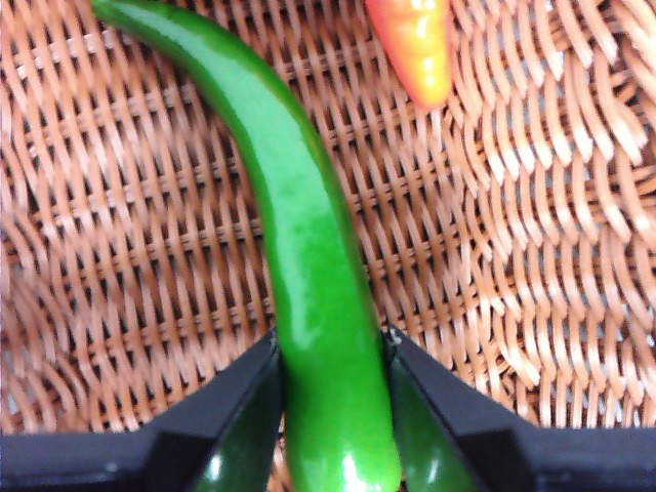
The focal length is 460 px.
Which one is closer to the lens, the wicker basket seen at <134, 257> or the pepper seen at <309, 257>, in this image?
That's the pepper.
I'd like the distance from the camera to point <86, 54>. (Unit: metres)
About 0.143 m from the camera.
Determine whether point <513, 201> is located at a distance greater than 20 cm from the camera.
No.
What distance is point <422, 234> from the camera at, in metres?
About 0.153 m.
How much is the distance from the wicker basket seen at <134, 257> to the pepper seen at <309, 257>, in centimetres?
Roughly 6.5 cm in a straight line.
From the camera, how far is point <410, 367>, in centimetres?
About 9.8 cm.
